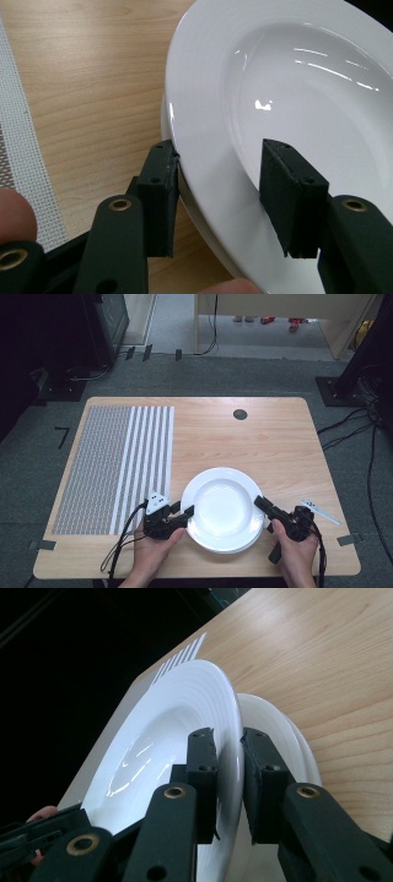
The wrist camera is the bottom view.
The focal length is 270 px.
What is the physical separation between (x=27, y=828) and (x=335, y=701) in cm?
25.5

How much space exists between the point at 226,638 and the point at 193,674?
0.264 meters

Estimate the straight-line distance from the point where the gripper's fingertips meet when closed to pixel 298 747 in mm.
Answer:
32

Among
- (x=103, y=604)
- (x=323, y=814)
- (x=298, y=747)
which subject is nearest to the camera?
(x=323, y=814)

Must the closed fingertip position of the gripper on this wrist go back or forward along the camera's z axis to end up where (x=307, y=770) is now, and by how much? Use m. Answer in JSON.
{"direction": "back", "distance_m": 0.021}

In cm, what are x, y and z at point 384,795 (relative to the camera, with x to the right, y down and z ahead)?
(9.0, 2.9, 12.4)

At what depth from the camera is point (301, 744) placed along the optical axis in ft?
0.392

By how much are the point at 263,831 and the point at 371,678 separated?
144 millimetres

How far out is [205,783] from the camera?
0.077 meters

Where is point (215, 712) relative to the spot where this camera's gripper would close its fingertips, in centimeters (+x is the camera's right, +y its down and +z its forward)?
(-0.3, -1.8, 2.3)

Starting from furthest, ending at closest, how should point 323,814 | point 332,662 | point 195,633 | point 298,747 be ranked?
point 195,633, point 332,662, point 298,747, point 323,814

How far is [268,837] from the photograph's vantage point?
0.078 metres

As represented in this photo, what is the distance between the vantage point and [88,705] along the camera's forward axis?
1.269m

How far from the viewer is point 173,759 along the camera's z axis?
0.204 m

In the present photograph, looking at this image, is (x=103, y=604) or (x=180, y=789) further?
(x=103, y=604)

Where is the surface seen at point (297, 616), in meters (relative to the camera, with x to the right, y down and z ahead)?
(0.110, -0.129, 0.285)

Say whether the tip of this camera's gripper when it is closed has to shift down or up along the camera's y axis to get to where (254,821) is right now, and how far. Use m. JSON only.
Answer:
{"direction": "down", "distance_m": 0.019}

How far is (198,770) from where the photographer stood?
0.251ft

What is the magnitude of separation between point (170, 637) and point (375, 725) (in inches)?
55.46

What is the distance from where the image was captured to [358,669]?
180 millimetres

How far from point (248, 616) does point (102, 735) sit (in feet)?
1.432

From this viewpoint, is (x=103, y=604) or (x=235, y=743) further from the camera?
(x=103, y=604)

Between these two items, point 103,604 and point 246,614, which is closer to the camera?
point 246,614

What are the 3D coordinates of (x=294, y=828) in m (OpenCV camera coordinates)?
(0.023, 0.023, 0.063)

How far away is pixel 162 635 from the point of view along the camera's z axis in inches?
55.98

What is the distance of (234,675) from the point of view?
0.316 m

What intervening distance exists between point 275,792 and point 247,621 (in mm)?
365
